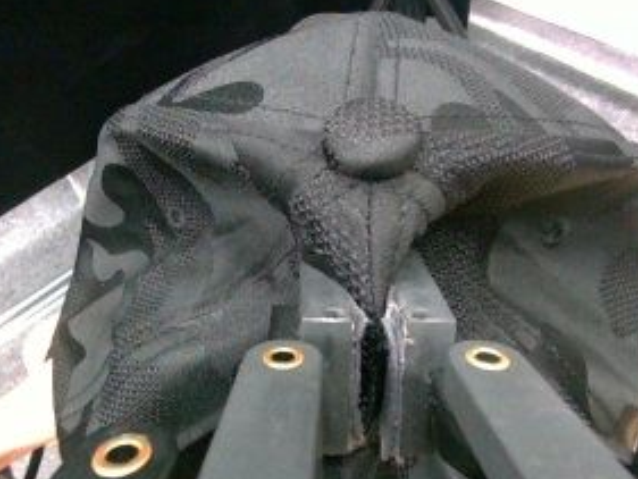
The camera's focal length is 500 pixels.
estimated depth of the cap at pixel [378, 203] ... 10 centimetres
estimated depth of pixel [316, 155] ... 11 centimetres
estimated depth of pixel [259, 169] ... 11 centimetres
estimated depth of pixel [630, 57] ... 136 centimetres
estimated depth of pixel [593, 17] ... 139 centimetres
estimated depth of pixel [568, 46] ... 148 centimetres
